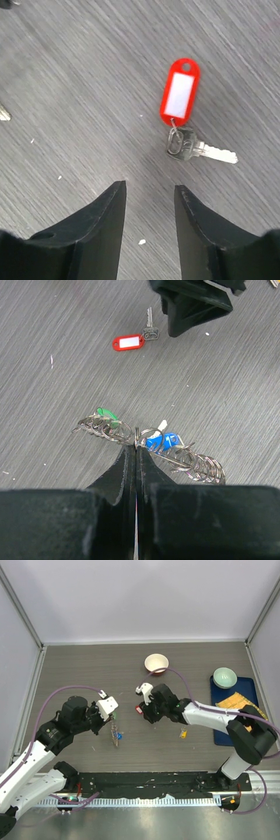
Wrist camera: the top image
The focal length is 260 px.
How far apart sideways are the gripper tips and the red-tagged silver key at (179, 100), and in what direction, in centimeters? 2.1 centimeters right.
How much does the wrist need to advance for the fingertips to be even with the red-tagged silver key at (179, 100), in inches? 2.7 inches.
